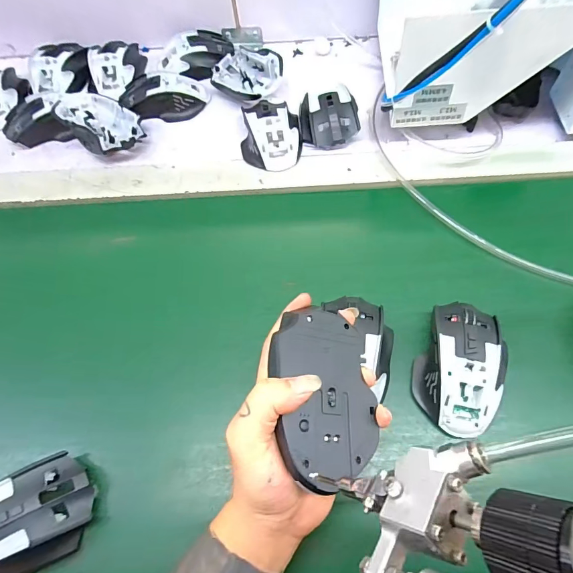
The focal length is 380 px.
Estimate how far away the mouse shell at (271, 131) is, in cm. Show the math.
Edges: (267, 100), (267, 170)
Actual span ≈ 8.7 cm
Span in pixels = 170 - 100 = 70 px
Depth = focal length · actual span / span in pixels = 380 · 8.7 / 70 = 47.2 cm
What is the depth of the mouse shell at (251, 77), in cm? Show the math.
Edges: (211, 75), (282, 75)
Actual span ≈ 9.5 cm
Span in pixels = 282 - 211 = 71 px
Depth = focal length · actual span / span in pixels = 380 · 9.5 / 71 = 50.8 cm
